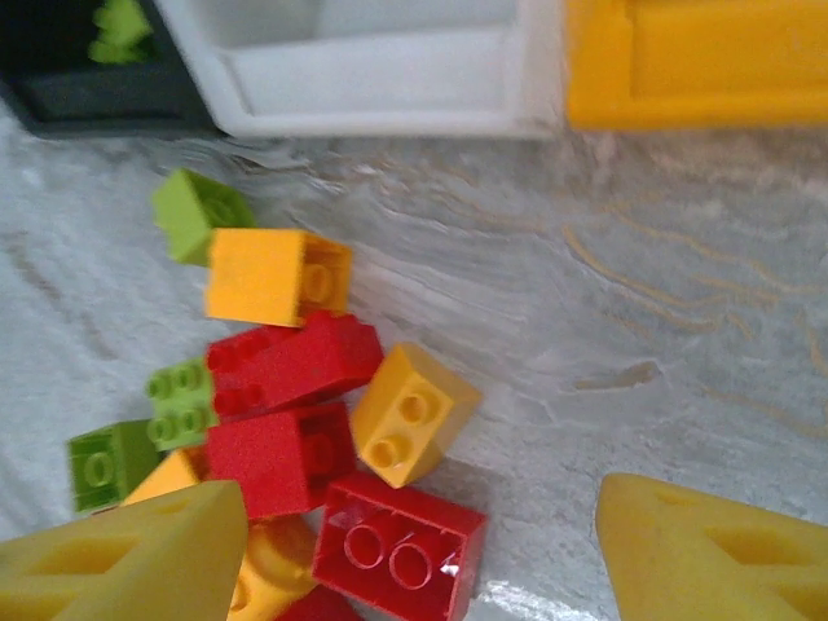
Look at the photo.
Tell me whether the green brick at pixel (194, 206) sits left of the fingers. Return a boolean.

true

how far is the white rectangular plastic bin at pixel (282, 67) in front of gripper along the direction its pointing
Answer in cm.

about 10.6 cm

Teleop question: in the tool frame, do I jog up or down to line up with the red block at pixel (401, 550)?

down

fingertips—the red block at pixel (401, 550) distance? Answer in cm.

about 7.0 cm

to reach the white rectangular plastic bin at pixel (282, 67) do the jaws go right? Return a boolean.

false

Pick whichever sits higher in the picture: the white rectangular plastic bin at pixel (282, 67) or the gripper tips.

the white rectangular plastic bin at pixel (282, 67)

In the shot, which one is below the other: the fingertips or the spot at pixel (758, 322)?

the fingertips

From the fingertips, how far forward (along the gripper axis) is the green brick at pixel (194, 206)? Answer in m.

about 0.113 m

